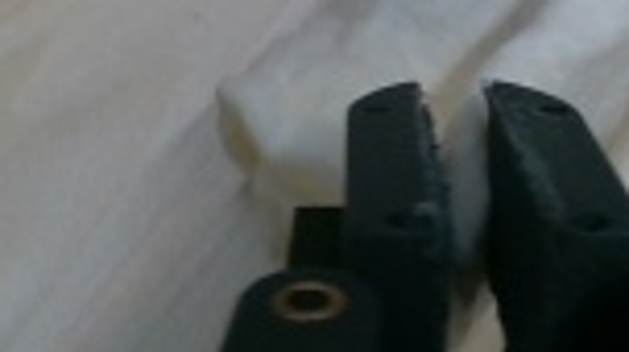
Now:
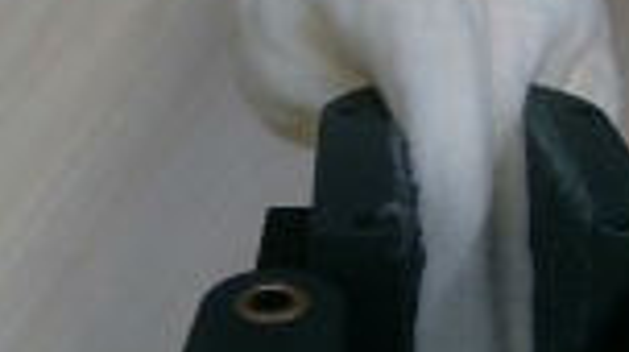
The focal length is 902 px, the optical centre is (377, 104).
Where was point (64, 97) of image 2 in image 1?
out of view
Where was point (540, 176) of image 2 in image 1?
on the gripper
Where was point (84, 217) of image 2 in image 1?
out of view
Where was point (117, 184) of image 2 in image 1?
out of view
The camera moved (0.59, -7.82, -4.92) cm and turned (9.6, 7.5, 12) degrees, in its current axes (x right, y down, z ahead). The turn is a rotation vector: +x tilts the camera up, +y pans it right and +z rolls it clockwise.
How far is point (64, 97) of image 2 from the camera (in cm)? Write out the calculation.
In image 1: out of view, so can't triangulate
Depth by eye ≈ 27.1 cm
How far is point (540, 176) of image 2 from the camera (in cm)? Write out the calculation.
In image 1: it moves with the camera, so can't triangulate
Depth by eye ≈ 9.5 cm
